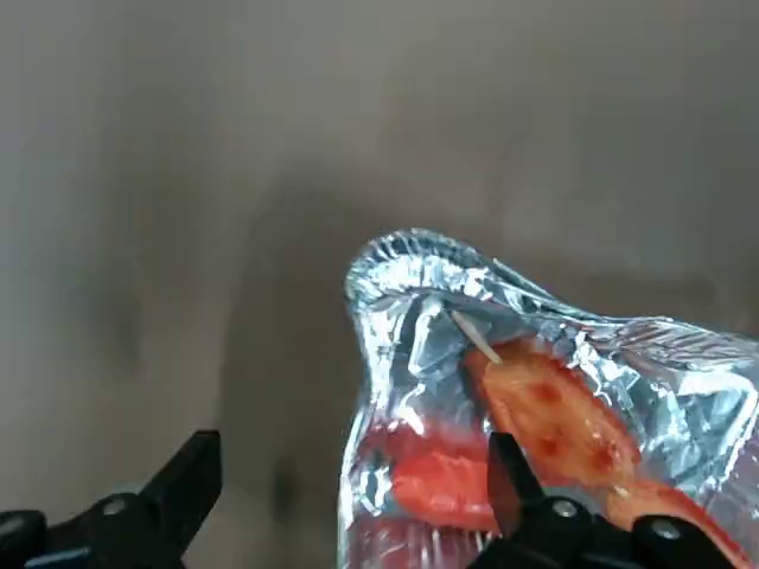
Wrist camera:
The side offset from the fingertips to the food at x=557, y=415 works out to 0.07 meters to the right.
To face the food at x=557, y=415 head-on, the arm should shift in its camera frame up.
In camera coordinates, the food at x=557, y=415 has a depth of 0.15 meters.
